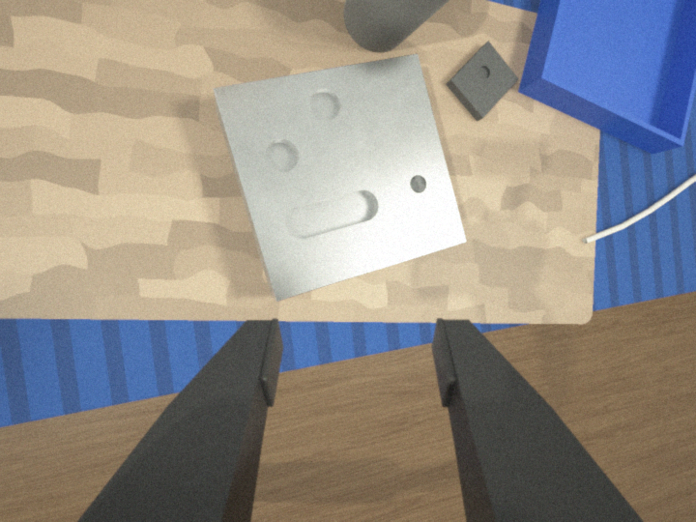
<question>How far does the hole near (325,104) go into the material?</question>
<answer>0.7 cm</answer>
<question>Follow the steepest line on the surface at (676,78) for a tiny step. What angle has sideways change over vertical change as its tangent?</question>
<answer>0°</answer>
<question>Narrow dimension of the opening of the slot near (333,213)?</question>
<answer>2.6 cm</answer>
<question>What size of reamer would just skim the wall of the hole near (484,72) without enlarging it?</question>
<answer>1.3 cm</answer>
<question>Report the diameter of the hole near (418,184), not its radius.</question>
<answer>1.6 cm</answer>
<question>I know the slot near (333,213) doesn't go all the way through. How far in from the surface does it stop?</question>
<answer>1.1 cm</answer>
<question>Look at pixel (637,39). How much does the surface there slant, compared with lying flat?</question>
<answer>0°</answer>
